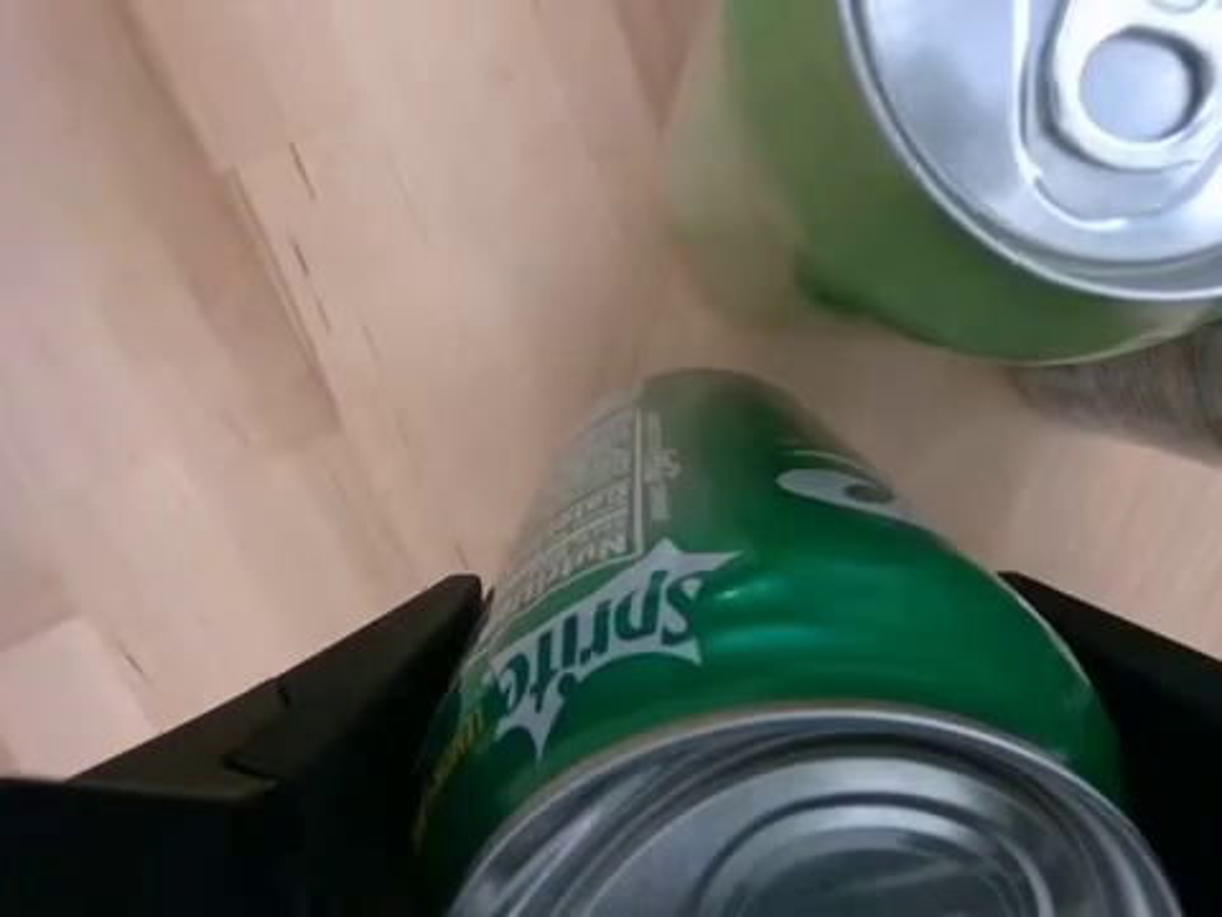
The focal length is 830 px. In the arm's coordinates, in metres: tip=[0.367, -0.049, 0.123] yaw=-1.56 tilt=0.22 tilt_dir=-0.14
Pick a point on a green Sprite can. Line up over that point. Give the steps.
Green Sprite can: pixel (747, 635)
Spot straight below the gripper: (745, 605)
Error right in the image ≈ -0.006 m
Error up in the image ≈ 0.012 m, ignoring height (the point only appears below the landing spot because of the viewpoint)
Image right, in the arm's axes = (cos(yaw), sin(yaw)) = (cos(-1.56), sin(-1.56)) = (0.011, -1.000)
Image up, in the arm's axes = (-sin(yaw), cos(yaw)) = (1.000, 0.011)
Move = error right · image right + error up · image up = -0.006 · (0.011, -1.000) + 0.012 · (1.000, 0.011) = (0.012, 0.006) m
Goal = tip + move = (0.367, -0.049) + (0.012, 0.006) = (0.379, -0.043) m
Distance to move = √(0.012² + 0.006²) = 0.013 m
Lined up already (within 0.02 m)? 0.013 < 0.02, so yes
